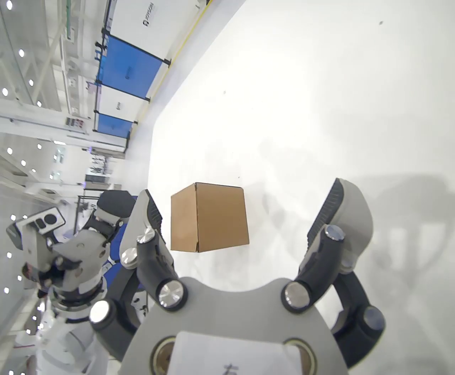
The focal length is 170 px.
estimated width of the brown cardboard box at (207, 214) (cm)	10.8
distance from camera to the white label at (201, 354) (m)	0.043
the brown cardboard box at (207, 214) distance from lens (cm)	20.7
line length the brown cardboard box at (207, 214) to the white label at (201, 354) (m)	0.165
